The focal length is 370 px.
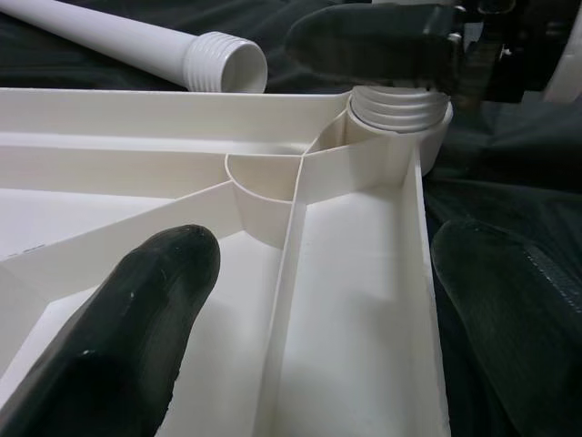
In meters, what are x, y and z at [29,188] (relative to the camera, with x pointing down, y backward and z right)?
(-0.017, -0.218, -0.159)

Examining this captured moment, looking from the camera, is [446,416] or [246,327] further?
[246,327]

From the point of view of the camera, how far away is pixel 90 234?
6.06 inches

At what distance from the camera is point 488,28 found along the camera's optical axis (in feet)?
0.39

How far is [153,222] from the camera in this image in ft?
0.54

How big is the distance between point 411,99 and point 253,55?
13.0 cm

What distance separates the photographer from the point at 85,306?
6.2 cm

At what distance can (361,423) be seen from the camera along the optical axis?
0.12 m

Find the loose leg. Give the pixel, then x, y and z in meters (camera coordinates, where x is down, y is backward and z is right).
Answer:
[224,66], at (-0.097, -0.235, -0.045)

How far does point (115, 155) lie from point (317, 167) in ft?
0.37

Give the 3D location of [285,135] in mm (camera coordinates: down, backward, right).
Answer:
(-44, -197, -5)

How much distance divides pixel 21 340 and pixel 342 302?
132mm

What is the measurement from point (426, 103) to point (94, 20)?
0.29 m

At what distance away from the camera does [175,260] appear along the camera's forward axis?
0.248 ft

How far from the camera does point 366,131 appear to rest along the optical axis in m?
0.18

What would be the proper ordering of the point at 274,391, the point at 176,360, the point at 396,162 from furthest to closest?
the point at 396,162, the point at 274,391, the point at 176,360

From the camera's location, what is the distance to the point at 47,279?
15.7cm

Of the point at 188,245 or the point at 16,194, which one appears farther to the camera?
the point at 16,194
